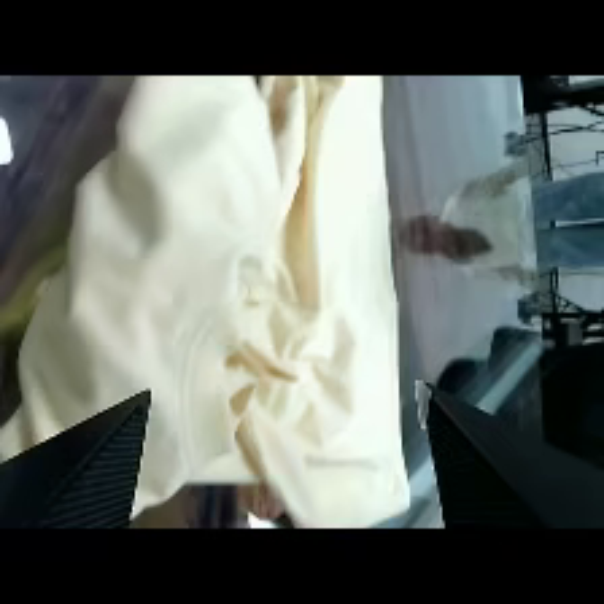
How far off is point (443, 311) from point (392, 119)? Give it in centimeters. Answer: Roughly 25.6 cm.
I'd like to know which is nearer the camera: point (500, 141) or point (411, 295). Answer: Point (411, 295).
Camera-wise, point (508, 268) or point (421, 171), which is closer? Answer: Point (421, 171).
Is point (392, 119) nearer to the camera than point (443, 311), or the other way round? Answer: Point (392, 119).
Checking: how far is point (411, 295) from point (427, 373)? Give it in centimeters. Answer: Roughly 10.8 cm.
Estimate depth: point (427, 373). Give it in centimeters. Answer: Roughly 77.1 cm.
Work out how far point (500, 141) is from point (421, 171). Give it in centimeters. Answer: Roughly 31.7 cm.
